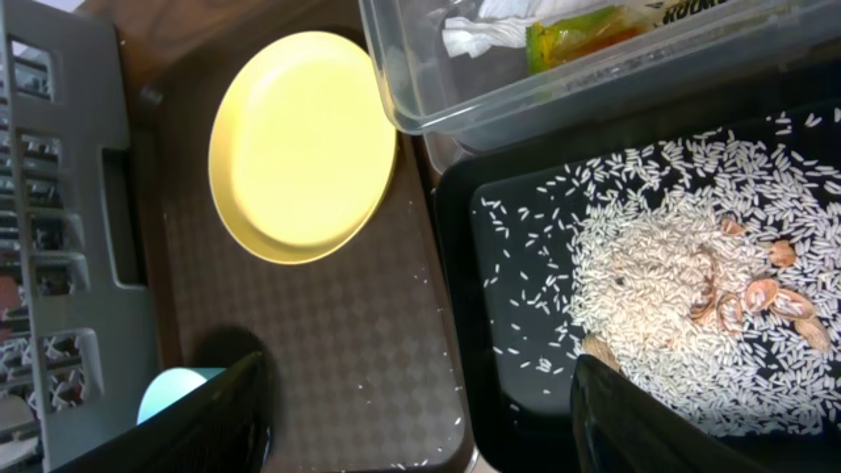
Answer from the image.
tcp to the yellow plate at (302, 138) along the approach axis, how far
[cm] 28
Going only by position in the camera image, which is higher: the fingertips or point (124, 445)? the fingertips
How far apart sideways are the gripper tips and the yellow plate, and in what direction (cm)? left 10
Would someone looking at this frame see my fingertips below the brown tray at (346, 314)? yes
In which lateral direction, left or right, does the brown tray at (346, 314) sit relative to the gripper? left
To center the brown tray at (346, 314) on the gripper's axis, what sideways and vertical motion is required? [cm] left 6 / down 12
